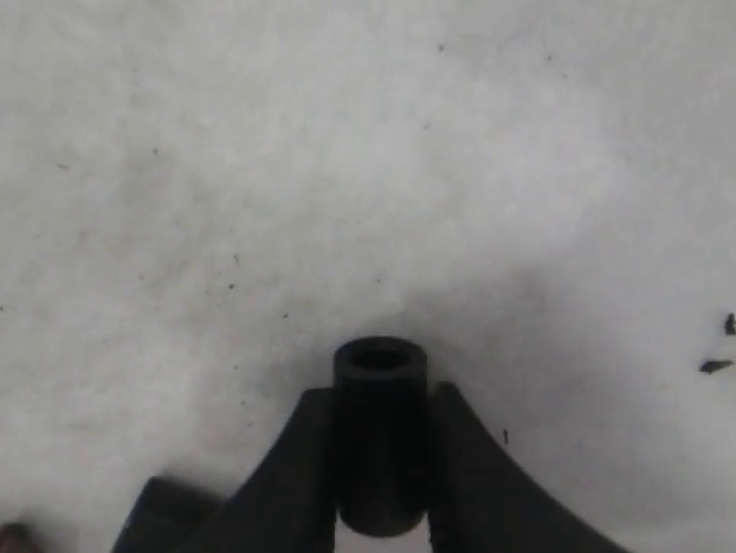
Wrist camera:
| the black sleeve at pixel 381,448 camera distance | 0.104 m |
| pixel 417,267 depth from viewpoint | 0.129 m |
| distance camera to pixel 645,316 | 0.134 m |
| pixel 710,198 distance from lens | 0.125 m |
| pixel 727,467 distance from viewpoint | 0.147 m |
